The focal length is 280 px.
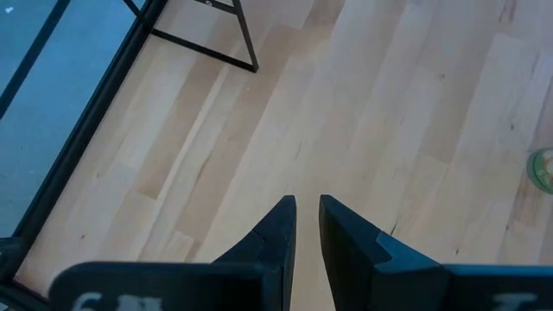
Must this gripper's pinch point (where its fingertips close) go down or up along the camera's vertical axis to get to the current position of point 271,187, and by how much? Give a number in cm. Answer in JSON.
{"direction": "down", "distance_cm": 2.4}

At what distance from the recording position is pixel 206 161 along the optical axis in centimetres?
42.6

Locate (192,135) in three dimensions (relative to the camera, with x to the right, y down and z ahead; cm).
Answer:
(-13.5, -3.6, 43.6)

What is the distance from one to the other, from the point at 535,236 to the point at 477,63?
26.0 centimetres

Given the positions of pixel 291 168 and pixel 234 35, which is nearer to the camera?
pixel 291 168

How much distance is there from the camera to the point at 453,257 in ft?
1.23

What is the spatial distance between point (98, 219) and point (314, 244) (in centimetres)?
32.5

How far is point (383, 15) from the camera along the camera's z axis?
1.483 feet

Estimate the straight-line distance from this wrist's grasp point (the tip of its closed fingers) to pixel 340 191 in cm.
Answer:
30.5

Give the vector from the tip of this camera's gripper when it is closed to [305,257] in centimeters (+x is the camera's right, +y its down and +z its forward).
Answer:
(2.7, 11.8, 28.0)

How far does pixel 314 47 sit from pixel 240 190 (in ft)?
0.84

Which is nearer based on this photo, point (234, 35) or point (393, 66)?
point (393, 66)

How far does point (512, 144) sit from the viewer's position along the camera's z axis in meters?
0.40

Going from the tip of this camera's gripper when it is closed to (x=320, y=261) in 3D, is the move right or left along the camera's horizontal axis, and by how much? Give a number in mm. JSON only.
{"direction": "right", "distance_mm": 48}

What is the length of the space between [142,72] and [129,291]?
0.50 metres

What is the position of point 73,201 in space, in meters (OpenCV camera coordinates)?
(-0.317, 0.067, 0.427)

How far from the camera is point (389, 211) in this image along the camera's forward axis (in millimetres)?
393

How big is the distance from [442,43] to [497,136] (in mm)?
163

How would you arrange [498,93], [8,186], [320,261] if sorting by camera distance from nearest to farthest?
[320,261] < [498,93] < [8,186]

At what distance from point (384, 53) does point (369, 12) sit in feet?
0.25

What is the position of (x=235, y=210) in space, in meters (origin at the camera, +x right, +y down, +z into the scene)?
(-0.063, 0.076, 0.409)

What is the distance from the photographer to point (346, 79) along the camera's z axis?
0.43 meters

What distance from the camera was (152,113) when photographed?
44.7 cm

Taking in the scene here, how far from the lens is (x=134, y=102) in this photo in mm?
453

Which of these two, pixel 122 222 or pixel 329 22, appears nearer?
pixel 122 222

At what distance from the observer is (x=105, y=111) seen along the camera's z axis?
0.45 meters

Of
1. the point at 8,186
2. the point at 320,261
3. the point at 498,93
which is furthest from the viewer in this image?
the point at 8,186
